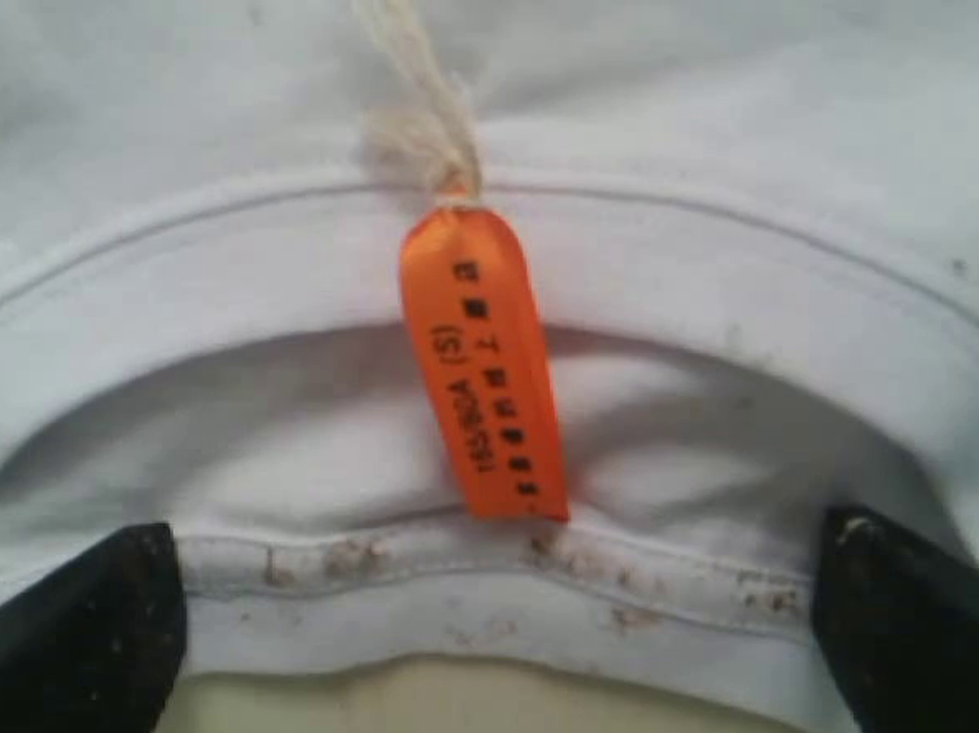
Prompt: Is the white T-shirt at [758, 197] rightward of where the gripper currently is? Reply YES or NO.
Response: YES

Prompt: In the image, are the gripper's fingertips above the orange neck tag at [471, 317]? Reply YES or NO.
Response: NO

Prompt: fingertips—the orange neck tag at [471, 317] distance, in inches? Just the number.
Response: 1.7

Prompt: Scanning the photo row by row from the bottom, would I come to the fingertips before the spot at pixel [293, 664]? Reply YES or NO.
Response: NO

